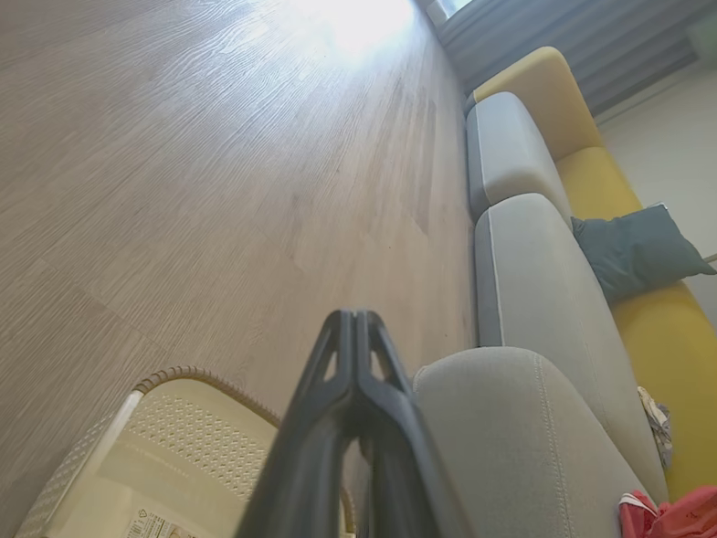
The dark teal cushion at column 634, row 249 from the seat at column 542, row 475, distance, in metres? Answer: ~1.550 metres
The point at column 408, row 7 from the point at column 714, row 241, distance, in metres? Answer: ~2.146 metres
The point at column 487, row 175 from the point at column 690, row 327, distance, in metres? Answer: ~0.971 metres
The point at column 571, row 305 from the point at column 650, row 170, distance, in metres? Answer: ~1.998 metres
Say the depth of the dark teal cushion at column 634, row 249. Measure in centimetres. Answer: The dark teal cushion at column 634, row 249 sits about 178.9 centimetres away.
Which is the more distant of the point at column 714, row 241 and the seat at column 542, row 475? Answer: the point at column 714, row 241
